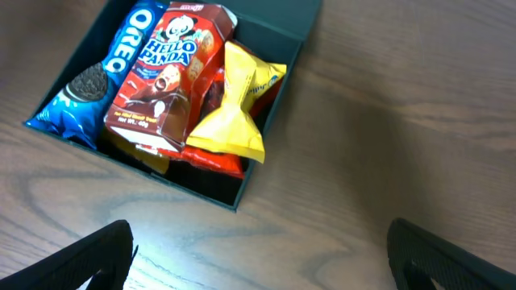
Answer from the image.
Q1. What is the full left/right, up/down, forward/back move of the jaws toward the blue packet at (70, 117)?
1: right 6.0 inches, up 0.1 inches and forward 5.1 inches
2: left 6.0 inches, up 0.1 inches and forward 5.1 inches
A1. 2

Q2. In order to align with the yellow packet at (226, 132), should the arm translate left or right?
1: right
2: left
A2. 2

Q3. Compute the distance along the gripper's forward axis from the finger tips to the yellow packet at (226, 132).
1: 8.3 inches
2: 2.9 inches
3: 13.9 inches
4: 4.9 inches
A3. 4

